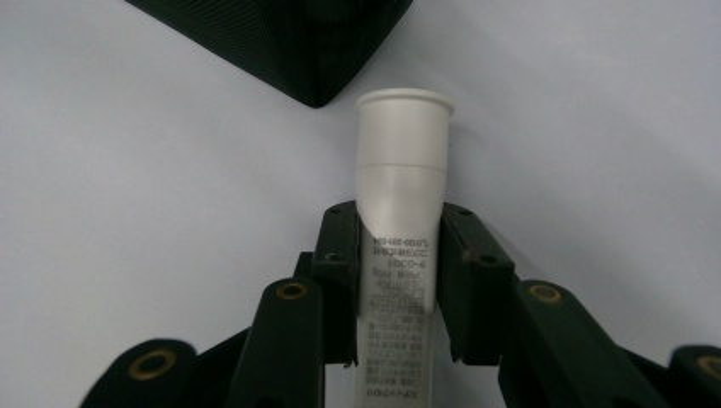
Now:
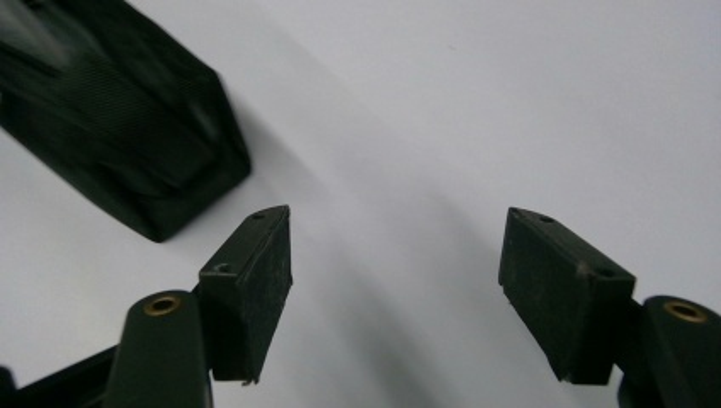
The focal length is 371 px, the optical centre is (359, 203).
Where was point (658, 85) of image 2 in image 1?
out of view
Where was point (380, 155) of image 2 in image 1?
out of view
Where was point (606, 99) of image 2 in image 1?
out of view
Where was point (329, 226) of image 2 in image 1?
[554, 50]
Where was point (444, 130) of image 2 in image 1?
out of view
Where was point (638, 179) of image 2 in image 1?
out of view
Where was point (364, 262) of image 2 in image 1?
[615, 94]
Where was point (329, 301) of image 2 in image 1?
[576, 153]
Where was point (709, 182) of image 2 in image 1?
out of view
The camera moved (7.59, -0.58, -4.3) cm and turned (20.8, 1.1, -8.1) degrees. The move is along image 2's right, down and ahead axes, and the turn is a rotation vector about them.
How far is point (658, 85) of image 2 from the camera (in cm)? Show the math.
In image 1: out of view, so can't triangulate
Depth ≈ 20.4 cm
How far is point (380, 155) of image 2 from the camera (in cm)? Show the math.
In image 1: out of view, so can't triangulate
Depth ≈ 18.5 cm
